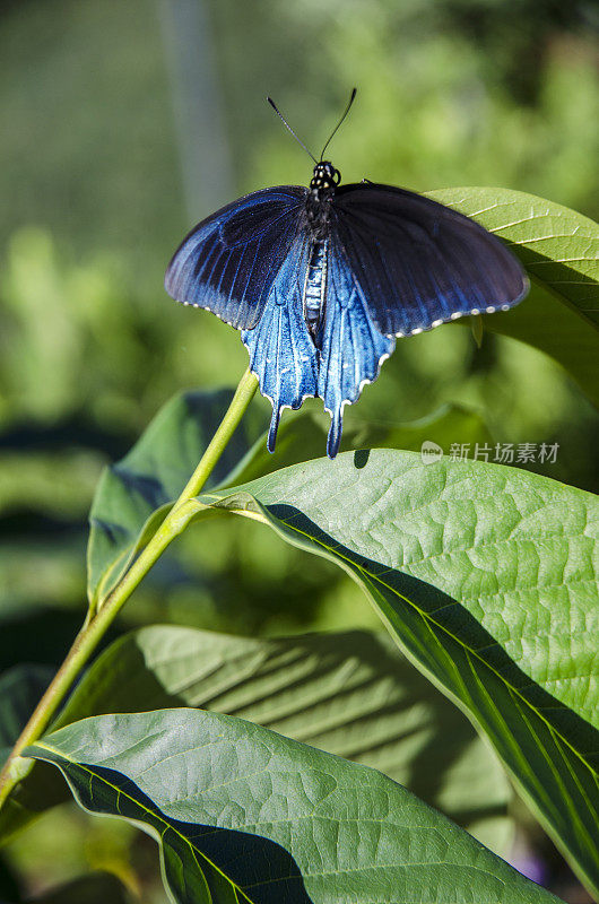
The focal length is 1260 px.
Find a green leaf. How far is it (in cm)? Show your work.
Pixel: (315, 706)
Edge pixels: (112, 645), (498, 764)
Span in pixels = sqrt((498 - 112)^2 + (764 - 645)^2) = 404 px
Real span ≈ 9.9 cm
Distance = focal length * real span / span in pixels = 1260 * 9.9 / 404 = 30.9 cm
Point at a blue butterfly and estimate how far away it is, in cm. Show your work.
Pixel: (338, 281)
Edge pixels: (172, 295), (518, 264)
Span in pixels = sqrt((518 - 172)^2 + (295 - 264)^2) = 347 px
Real span ≈ 7.4 cm
Distance = focal length * real span / span in pixels = 1260 * 7.4 / 347 = 26.9 cm
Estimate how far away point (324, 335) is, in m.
0.272
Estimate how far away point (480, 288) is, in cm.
23.8
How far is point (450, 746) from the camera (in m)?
0.325
